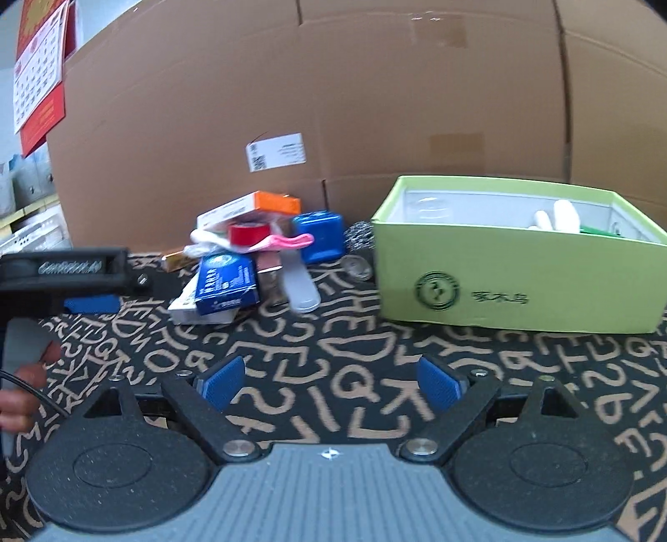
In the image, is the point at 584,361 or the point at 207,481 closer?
the point at 207,481

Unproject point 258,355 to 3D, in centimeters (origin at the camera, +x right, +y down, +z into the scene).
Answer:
(-5.6, 5.8, 23.6)

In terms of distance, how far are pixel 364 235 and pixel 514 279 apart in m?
0.194

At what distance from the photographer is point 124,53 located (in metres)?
0.324

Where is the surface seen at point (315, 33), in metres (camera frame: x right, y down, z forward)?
(-0.017, -0.305, 0.289)

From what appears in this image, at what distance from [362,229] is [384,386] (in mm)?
216

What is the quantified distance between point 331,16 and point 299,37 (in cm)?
4.9

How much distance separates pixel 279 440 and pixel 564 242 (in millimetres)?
226

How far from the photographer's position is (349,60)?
30.3cm

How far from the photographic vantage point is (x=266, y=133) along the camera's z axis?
371 millimetres

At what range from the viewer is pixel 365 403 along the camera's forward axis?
0.602 ft

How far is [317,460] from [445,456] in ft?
0.085

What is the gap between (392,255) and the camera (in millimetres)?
224

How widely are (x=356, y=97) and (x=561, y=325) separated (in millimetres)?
328

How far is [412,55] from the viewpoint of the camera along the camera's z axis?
0.937 feet

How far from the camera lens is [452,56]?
0.274 meters

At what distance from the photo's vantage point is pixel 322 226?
0.359m

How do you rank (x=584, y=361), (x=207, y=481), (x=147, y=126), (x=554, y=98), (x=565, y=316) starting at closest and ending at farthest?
(x=207, y=481) < (x=584, y=361) < (x=565, y=316) < (x=554, y=98) < (x=147, y=126)

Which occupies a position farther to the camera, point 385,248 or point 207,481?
point 385,248

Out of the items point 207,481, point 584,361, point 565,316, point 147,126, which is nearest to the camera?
point 207,481

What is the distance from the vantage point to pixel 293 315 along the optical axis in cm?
28.0

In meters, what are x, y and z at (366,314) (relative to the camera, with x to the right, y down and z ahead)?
(0.032, 0.028, 0.268)

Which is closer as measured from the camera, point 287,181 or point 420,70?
point 420,70
